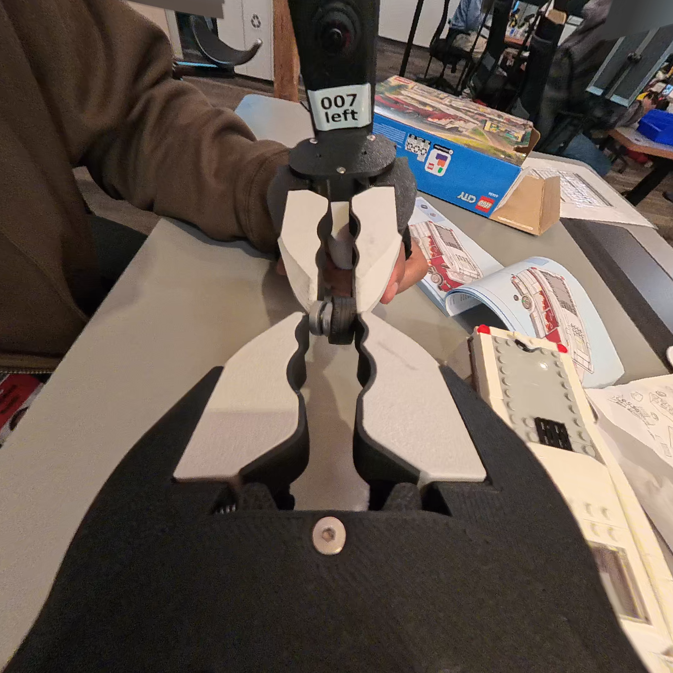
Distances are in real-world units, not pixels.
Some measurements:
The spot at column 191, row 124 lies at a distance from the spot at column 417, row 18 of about 133.9 inches.
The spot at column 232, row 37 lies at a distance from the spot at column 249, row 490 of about 163.7 inches.
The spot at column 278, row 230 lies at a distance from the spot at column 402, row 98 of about 17.9 inches.
